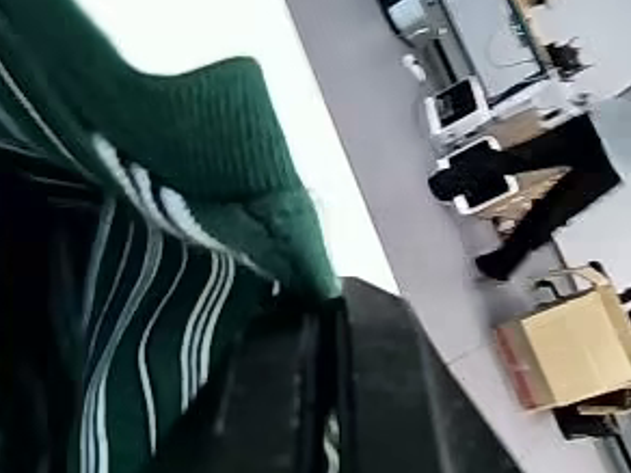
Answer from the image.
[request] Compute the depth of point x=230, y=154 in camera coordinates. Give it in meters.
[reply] 0.076
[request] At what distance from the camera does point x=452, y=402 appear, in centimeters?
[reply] 6.6
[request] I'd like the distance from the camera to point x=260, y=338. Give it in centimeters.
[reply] 7.4
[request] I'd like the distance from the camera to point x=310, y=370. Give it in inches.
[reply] 2.8
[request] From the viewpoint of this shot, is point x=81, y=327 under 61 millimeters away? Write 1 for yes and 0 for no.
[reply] 0
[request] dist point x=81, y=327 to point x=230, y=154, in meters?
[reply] 0.086
